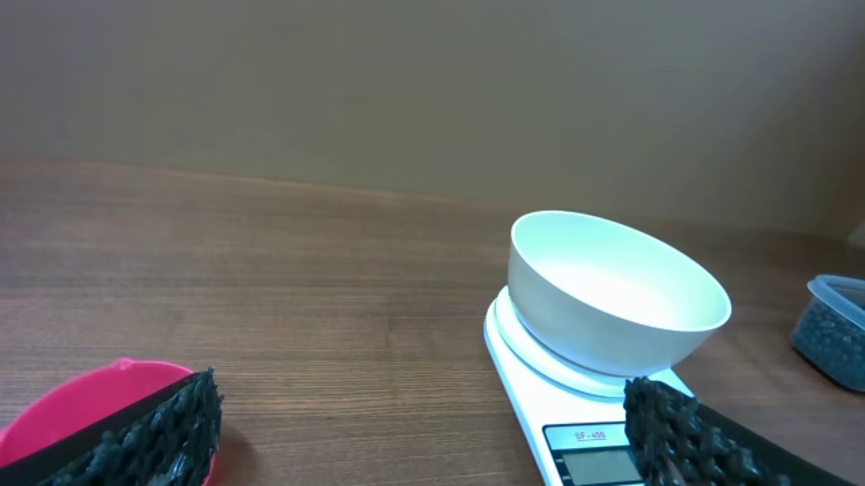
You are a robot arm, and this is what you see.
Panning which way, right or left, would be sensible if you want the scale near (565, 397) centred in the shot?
Right
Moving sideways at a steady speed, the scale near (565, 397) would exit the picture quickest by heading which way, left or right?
Right
